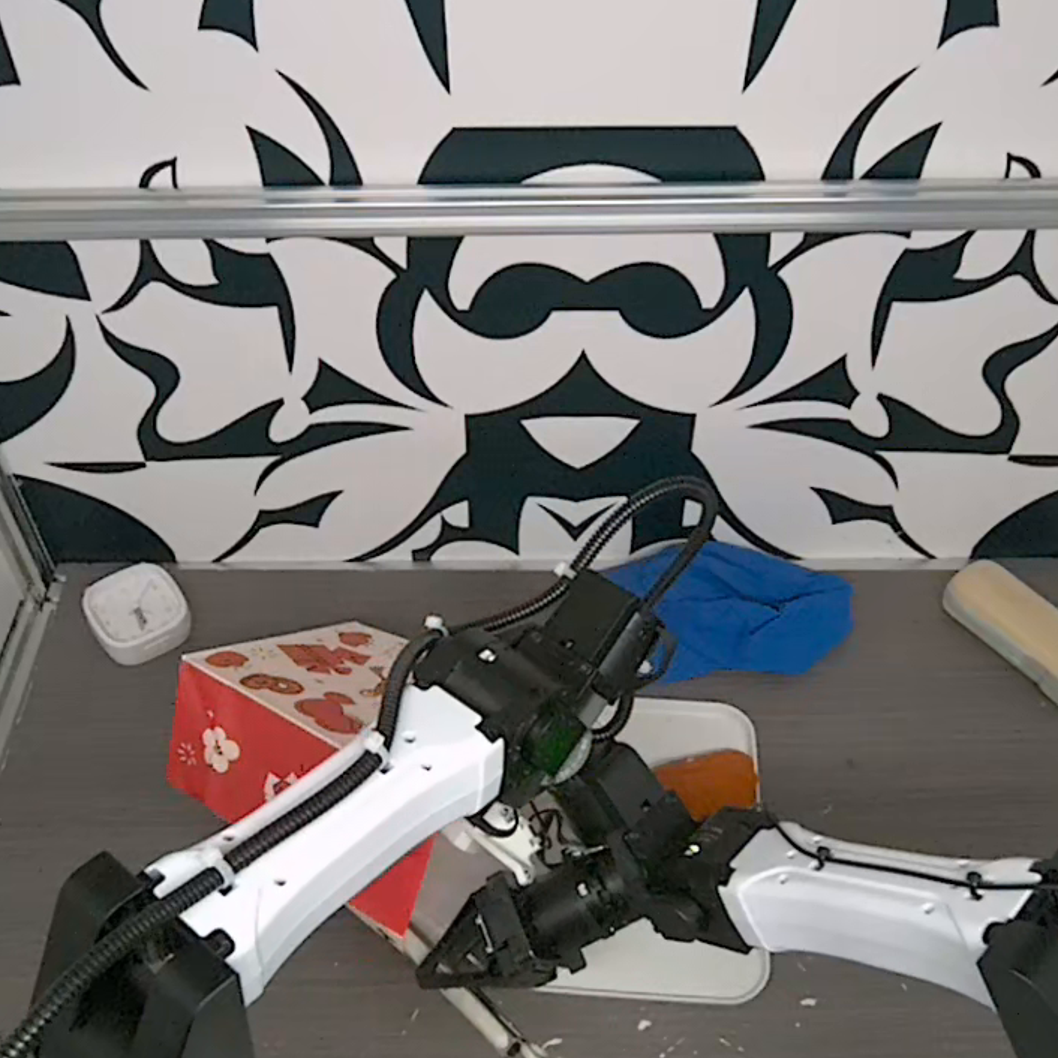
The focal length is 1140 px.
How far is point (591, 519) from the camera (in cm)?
122.5
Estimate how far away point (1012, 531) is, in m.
1.232
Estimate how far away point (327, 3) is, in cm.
84.2
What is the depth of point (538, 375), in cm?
109.8
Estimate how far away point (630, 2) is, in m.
0.844
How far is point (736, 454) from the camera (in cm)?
117.1
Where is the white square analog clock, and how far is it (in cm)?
(140, 615), 114.3 cm
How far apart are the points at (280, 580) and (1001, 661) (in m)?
0.750
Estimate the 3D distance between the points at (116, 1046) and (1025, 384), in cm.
101.1
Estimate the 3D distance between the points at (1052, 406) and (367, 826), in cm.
91.1
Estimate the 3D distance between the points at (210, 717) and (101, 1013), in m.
0.407
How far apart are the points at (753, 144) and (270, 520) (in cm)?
61.0
